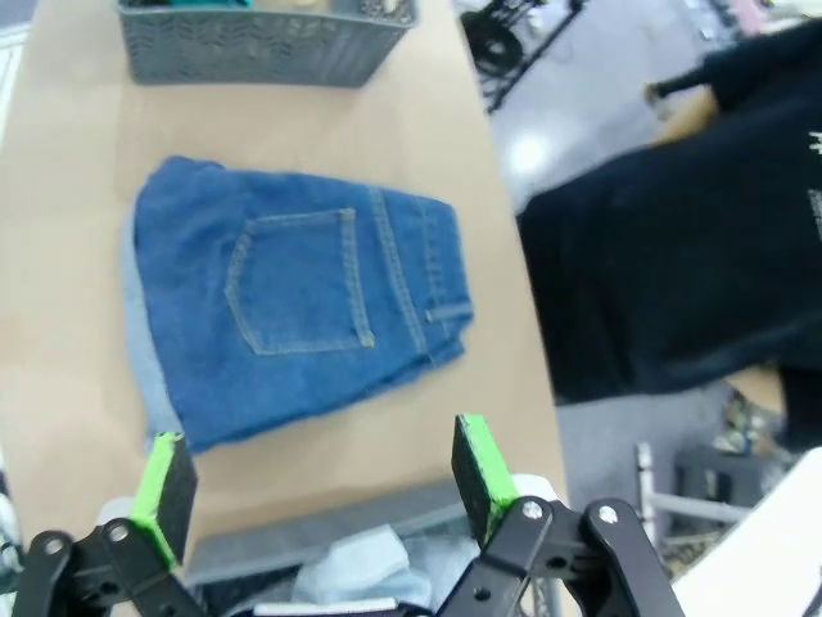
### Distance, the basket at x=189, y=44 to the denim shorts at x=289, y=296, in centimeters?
26.6 centimeters

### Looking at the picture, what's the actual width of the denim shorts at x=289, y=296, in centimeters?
21.1 centimeters

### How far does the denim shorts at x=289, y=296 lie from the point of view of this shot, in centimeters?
40.4 centimeters

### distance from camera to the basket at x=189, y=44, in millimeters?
348 millimeters

